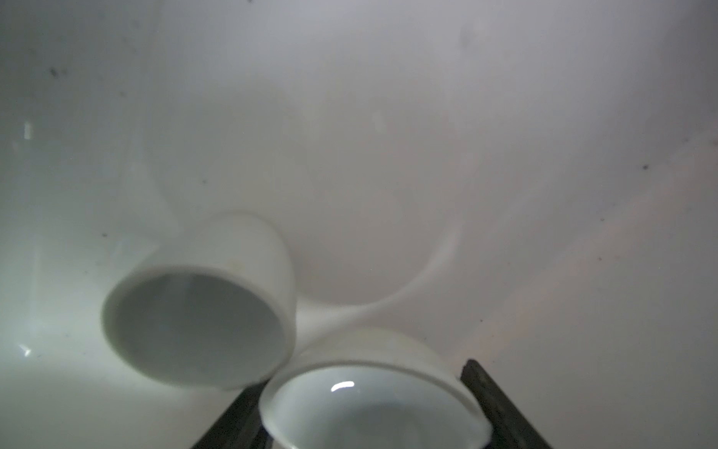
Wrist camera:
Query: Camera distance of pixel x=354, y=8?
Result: 6.7 cm
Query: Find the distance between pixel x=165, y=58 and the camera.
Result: 7.0 cm
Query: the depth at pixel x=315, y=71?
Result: 7.3 cm
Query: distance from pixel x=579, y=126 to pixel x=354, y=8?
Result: 8.0 cm
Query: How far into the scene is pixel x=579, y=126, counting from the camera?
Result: 8.5 cm
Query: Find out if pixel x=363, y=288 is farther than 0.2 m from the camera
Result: no
